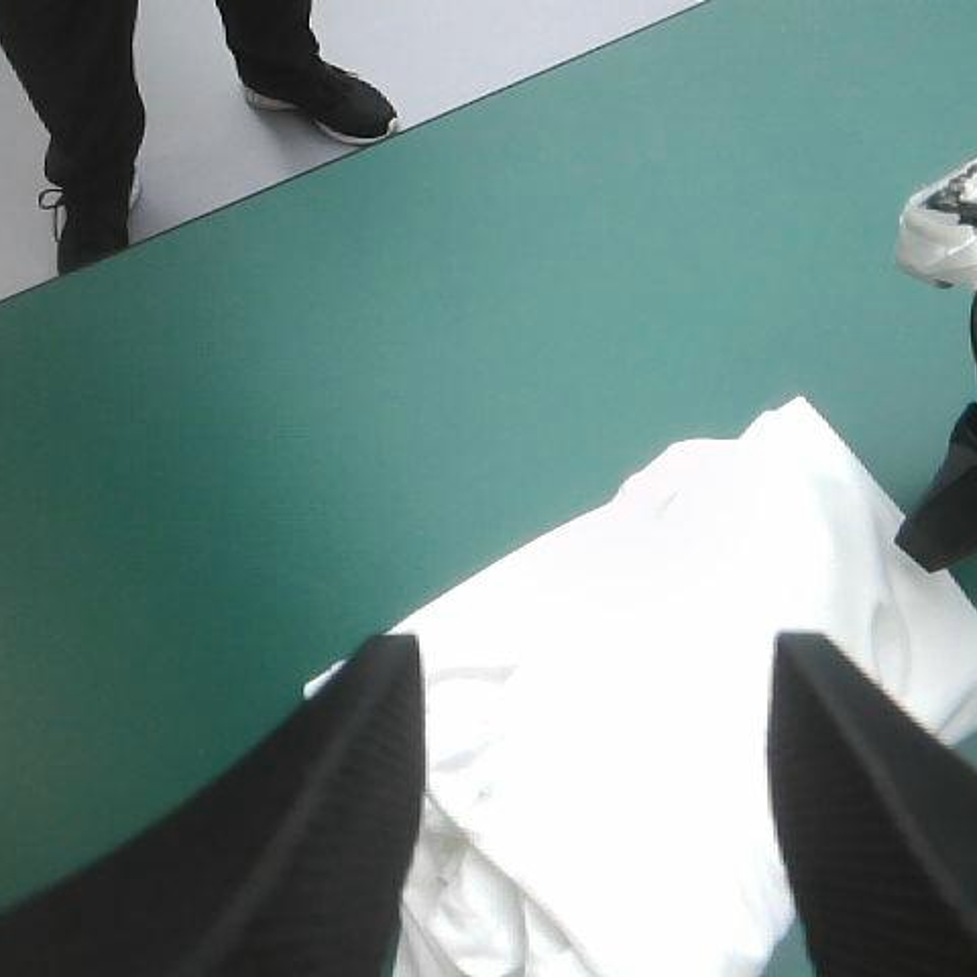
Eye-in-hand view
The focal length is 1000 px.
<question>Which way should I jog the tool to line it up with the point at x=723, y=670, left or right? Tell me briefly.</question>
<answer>I'm going with right.</answer>
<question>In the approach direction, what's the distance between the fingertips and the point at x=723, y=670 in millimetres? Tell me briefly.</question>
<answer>Still 281 millimeters.</answer>
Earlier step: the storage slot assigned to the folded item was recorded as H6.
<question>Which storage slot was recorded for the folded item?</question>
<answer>Slot H6</answer>
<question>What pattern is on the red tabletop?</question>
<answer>The tabletop is green rather than red, and it looks plain with no pattern.</answer>
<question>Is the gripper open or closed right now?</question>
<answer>The gripper is open, with a wide gap between its two fingers.</answer>
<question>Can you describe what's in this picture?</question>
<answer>A crumpled white cloth lies on a green surface between two dark gripper fingers, with part of another device at the right edge and someone's legs and dark shoes at the top left.</answer>
